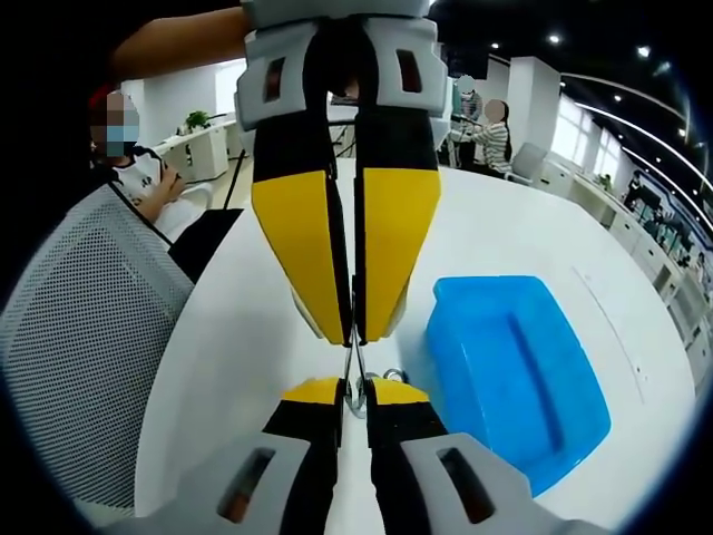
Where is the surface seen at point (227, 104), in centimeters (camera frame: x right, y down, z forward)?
(-234.1, -302.7, 292.9)

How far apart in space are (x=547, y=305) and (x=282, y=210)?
22.6 centimetres

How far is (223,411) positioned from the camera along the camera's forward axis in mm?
129

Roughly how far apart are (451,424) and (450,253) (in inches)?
8.42

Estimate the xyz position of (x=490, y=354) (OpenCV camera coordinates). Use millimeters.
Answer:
(118, 73, 177)

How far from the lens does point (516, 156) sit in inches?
61.41

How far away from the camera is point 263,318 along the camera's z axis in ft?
0.650

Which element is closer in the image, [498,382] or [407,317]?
[498,382]

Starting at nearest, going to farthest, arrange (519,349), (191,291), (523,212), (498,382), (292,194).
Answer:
(292,194) → (498,382) → (519,349) → (191,291) → (523,212)

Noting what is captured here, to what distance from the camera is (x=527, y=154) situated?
1.541 m

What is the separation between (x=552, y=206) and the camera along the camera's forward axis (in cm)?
53.2

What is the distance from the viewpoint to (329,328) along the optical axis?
0.062m

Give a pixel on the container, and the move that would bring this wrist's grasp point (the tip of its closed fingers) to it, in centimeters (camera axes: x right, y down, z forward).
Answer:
[515, 373], offset (13.4, 2.7, 3.4)

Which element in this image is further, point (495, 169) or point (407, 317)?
point (495, 169)

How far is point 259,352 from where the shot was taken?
0.563ft

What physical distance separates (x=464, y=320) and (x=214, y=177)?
3368 mm

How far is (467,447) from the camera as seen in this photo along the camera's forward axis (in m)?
0.049
